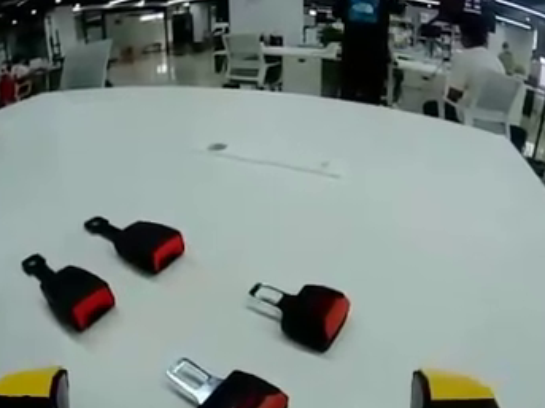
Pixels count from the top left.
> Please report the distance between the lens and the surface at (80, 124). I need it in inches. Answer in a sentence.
The depth of the surface at (80, 124) is 34.6 in.
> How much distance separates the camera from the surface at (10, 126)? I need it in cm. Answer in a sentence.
The z-distance from the camera to the surface at (10, 126) is 95.8 cm.
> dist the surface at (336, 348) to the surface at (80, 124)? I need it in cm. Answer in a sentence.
The surface at (336, 348) and the surface at (80, 124) sit about 95.1 cm from each other.
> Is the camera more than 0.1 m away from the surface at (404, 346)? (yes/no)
Yes
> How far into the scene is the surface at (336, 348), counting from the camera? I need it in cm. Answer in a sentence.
The surface at (336, 348) sits 26.6 cm from the camera.
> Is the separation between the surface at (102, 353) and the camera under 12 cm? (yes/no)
No
